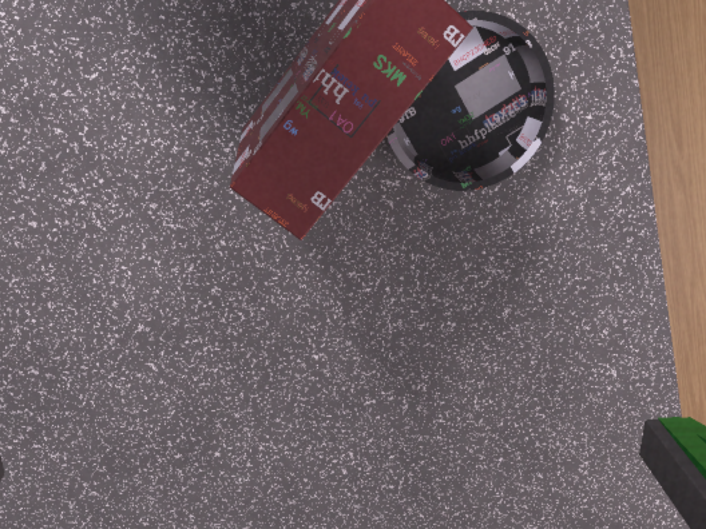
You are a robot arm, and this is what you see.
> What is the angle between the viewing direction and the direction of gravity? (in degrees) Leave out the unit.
19
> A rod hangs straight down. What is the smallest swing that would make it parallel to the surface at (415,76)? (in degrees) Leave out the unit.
90
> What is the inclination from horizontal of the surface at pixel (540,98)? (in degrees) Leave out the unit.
79
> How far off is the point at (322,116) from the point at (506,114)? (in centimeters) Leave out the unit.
20
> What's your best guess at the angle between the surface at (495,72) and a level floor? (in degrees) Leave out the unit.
0
